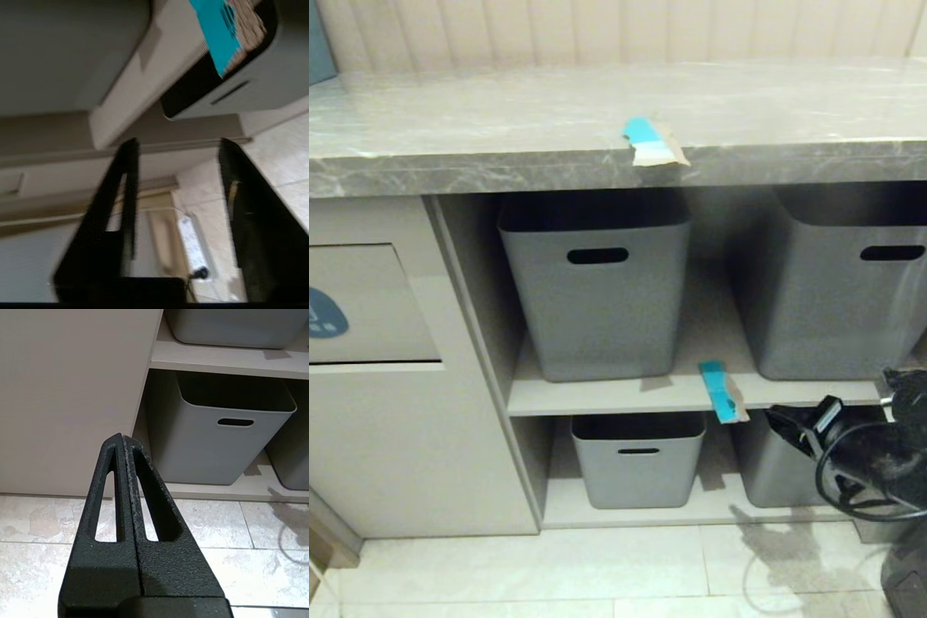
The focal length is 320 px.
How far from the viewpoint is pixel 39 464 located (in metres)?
0.740

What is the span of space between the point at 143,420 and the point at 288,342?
0.465 meters

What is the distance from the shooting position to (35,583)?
2.383ft

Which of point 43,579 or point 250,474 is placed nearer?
point 43,579

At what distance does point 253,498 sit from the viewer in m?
1.001

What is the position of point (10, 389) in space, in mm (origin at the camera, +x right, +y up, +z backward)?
(-262, 136, -551)

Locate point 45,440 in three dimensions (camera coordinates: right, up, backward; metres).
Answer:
(-0.238, 0.050, -0.675)

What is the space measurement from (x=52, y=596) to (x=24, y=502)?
26.2cm

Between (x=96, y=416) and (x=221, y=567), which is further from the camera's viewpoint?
(x=221, y=567)

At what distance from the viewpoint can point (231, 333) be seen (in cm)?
62.0

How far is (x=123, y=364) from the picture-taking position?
55.0cm

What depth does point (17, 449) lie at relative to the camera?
0.683m

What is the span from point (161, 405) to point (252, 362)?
0.260 m

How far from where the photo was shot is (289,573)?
900mm

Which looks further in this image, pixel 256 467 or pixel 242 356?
pixel 256 467

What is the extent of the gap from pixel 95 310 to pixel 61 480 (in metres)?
0.461

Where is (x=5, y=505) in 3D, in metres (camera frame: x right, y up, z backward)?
(-0.406, -0.115, -0.824)

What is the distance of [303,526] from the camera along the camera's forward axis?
1.004m

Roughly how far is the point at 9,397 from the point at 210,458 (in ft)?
1.660

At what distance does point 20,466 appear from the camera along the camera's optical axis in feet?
2.421

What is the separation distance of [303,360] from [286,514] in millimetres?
495
